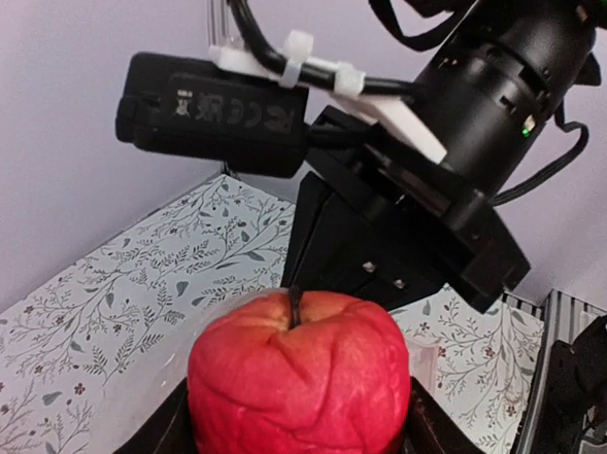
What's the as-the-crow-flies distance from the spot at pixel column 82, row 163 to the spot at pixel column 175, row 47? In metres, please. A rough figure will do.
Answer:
0.27 m
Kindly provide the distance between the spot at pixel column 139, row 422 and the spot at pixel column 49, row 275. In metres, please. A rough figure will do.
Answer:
0.34 m
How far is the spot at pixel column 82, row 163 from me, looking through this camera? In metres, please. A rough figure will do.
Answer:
0.50 m
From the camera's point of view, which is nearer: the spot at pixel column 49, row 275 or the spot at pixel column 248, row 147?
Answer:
the spot at pixel column 248, row 147
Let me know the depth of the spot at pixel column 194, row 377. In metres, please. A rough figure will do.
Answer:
0.08 m
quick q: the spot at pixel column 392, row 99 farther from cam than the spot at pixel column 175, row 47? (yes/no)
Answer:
no
